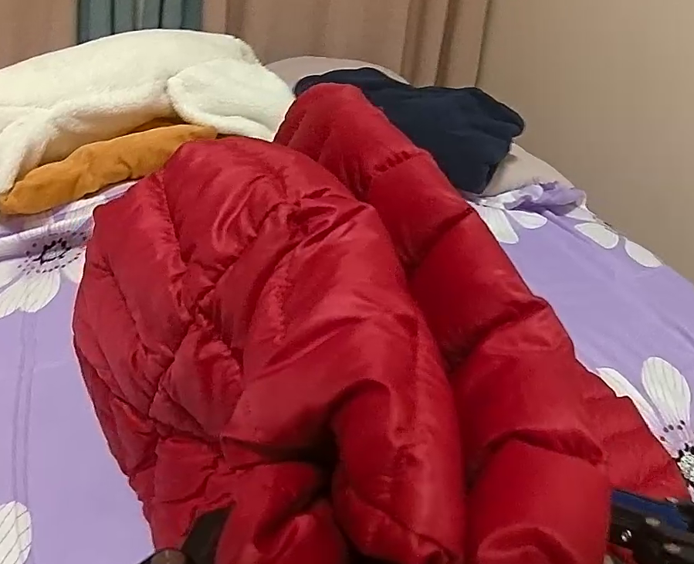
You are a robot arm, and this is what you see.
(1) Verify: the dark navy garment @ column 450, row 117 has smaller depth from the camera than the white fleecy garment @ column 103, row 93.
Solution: no
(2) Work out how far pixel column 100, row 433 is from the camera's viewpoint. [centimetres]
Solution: From the lens, pixel column 100, row 433 is about 29.8 cm away.
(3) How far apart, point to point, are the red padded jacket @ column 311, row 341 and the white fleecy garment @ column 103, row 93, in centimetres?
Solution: Between the red padded jacket @ column 311, row 341 and the white fleecy garment @ column 103, row 93, the distance is 59.4 cm.
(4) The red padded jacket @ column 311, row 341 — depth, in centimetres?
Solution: The range from the camera to the red padded jacket @ column 311, row 341 is 8.3 cm.
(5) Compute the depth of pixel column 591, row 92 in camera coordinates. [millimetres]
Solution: Pixel column 591, row 92 has a depth from the camera of 1044 mm.
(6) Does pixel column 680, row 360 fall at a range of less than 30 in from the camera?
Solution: yes
